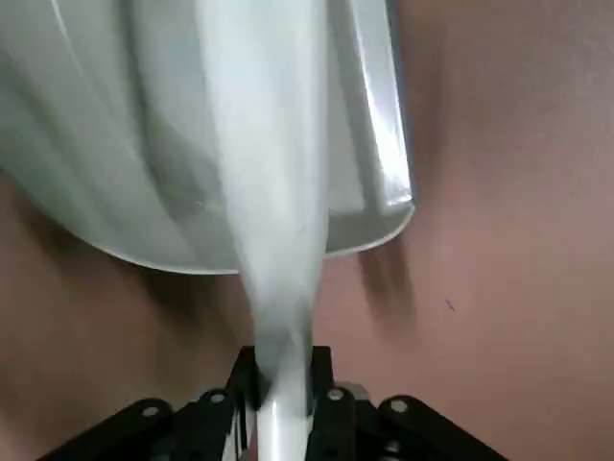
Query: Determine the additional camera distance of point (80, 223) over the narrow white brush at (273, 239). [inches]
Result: 2.7
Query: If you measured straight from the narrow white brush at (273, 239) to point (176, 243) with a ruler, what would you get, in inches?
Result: 4.1
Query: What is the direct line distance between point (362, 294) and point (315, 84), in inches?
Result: 6.2
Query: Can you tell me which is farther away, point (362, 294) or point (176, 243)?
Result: point (362, 294)
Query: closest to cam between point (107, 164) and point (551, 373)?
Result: point (107, 164)
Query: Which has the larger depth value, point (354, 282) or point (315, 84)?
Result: point (354, 282)
